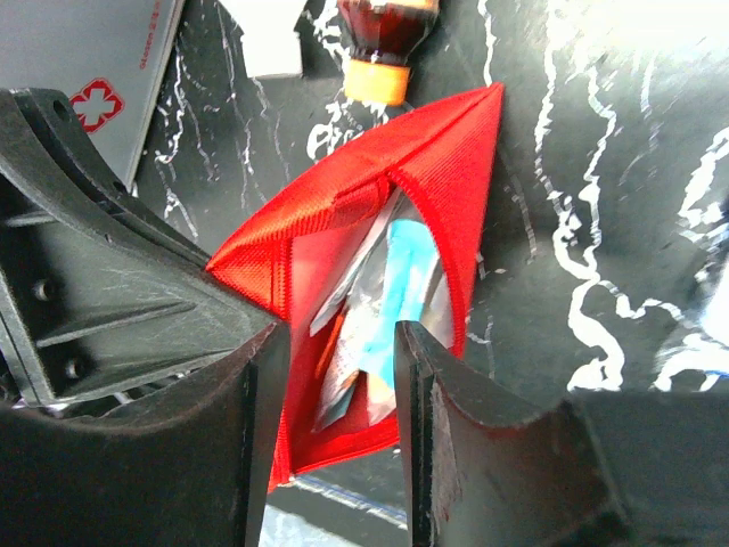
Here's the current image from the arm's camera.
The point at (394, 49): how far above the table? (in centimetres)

2.9

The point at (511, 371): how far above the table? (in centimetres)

0.0

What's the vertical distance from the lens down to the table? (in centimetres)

22.5

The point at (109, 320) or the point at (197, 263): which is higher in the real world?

point at (109, 320)

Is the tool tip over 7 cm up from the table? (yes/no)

Yes.

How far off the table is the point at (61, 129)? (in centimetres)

13.7

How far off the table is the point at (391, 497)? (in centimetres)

0.0

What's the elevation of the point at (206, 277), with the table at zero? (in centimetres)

12.6

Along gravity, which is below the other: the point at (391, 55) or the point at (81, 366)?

point at (391, 55)

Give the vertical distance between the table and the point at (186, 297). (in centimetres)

13.3

